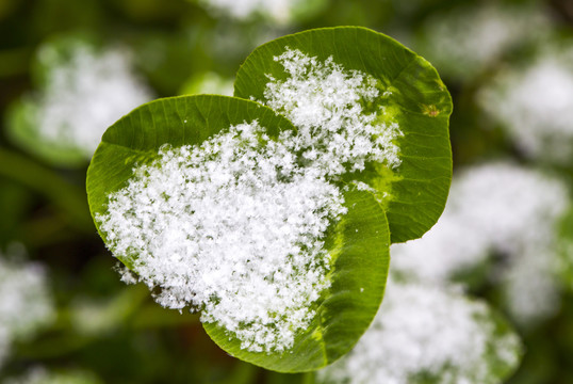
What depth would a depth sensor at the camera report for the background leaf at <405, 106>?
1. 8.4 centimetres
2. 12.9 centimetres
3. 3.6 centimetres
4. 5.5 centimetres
4.

